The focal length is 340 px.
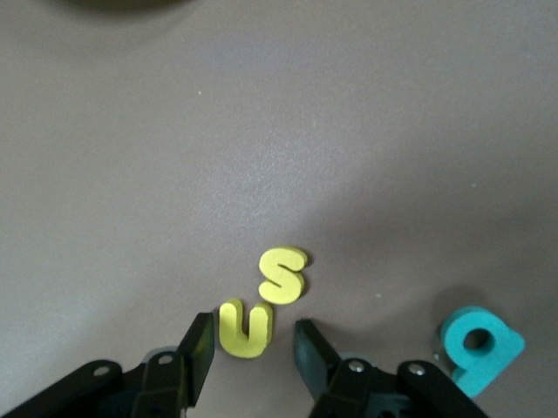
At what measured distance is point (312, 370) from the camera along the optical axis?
121 mm

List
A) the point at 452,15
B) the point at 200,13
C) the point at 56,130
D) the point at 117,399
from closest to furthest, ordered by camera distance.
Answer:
1. the point at 117,399
2. the point at 452,15
3. the point at 200,13
4. the point at 56,130

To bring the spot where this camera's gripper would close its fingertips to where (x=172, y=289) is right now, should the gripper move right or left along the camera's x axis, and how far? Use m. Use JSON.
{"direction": "left", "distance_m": 0.044}

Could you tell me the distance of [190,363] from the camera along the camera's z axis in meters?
0.123

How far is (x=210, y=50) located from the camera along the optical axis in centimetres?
16.2

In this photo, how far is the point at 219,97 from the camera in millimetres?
161

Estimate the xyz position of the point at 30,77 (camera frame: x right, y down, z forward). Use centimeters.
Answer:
(-14.0, -7.4, 18.7)

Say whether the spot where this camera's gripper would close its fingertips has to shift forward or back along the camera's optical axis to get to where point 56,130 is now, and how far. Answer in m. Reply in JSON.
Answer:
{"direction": "forward", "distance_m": 0.020}

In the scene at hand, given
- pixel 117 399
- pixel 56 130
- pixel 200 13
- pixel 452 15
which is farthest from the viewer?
pixel 56 130

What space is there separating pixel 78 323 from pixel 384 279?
0.162 metres

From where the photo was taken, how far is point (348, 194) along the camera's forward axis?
147 mm

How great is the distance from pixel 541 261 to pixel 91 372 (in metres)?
0.166

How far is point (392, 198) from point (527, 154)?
0.053m

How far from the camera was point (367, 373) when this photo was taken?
0.110m

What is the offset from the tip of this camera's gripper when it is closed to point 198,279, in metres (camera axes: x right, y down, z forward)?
(-0.030, -0.026, 0.001)

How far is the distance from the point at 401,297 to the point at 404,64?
98mm

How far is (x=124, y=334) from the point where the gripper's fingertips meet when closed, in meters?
0.073

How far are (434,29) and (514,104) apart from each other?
4.4 centimetres

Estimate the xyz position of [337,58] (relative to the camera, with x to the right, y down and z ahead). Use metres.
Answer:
(0.025, -0.067, 0.147)

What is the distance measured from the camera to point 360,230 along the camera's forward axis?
14.6cm

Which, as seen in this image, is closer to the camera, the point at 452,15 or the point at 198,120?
the point at 452,15

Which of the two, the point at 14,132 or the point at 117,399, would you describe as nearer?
the point at 117,399

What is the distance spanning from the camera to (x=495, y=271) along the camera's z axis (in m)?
0.134

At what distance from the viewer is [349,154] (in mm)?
147

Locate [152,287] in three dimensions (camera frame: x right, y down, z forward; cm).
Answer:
(-6.6, 4.0, 17.1)

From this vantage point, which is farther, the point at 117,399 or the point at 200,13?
the point at 200,13

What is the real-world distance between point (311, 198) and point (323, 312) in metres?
0.051
